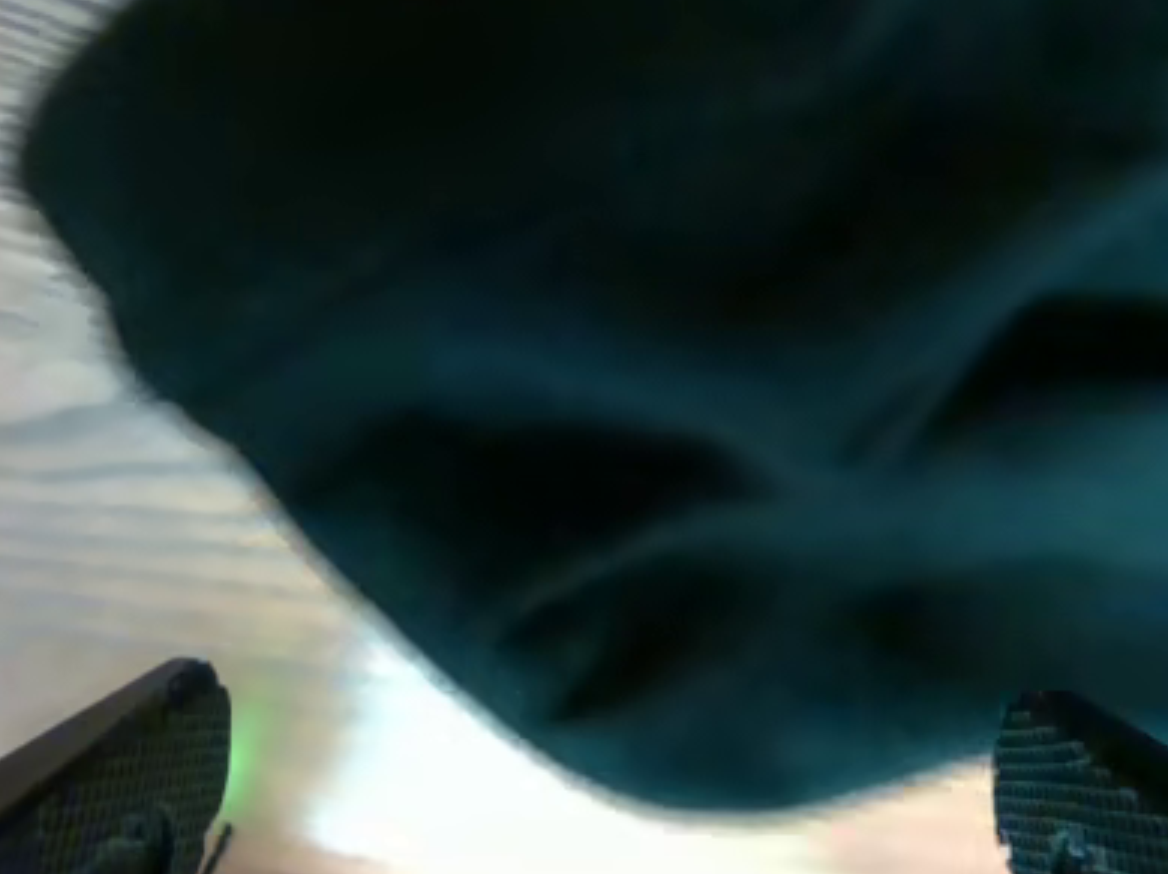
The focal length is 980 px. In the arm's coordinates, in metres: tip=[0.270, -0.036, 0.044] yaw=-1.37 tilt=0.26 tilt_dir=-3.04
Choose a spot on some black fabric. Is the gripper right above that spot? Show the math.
Black fabric: at (833, 256)
Going straight down, the gripper lands at: (624, 396)
Offset right in the picture: about 0.025 m
Offset up in the picture: about 0.021 m
Picture right, in the arm's axes = (cos(yaw), sin(yaw)) = (cos(-1.37), sin(-1.37)) = (0.199, -0.980)
Picture up, in the arm's axes = (-sin(yaw), cos(yaw)) = (0.980, 0.199)
Move = offset right * picture right + offset up * picture up = 0.025 * (0.199, -0.980) + 0.021 * (0.980, 0.199) = (0.026, -0.020) m
Target = tip + move = (0.270, -0.036) + (0.026, -0.020) = (0.296, -0.056) m
Distance to move = sqrt(0.026^2 + (-0.020)^2) = 0.033 m
Lined up (within 0.02 m)? 0.033 >= 0.02, so no
